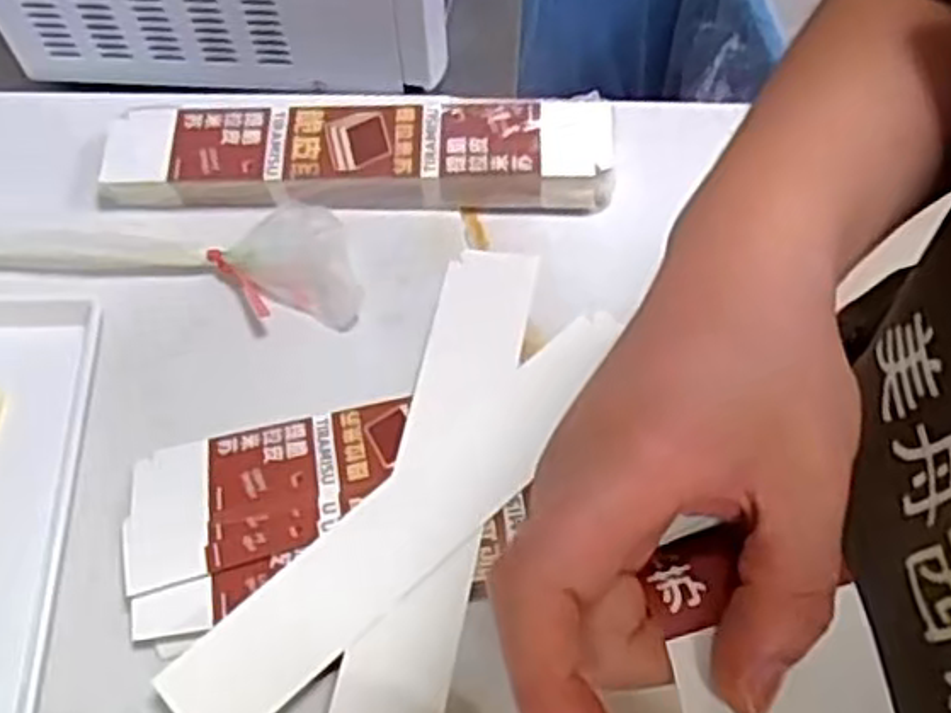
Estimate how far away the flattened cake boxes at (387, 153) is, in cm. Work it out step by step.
Edges: (102, 150), (614, 157)
Real span ≈ 35.4 cm
Apparent span = sqrt((614 - 102)^2 + (157 - 150)^2) = 512 px
Focal length ≈ 1030 px
Depth = focal length * real span / apparent span = 1030 * 35.4 / 512 = 71.2 cm
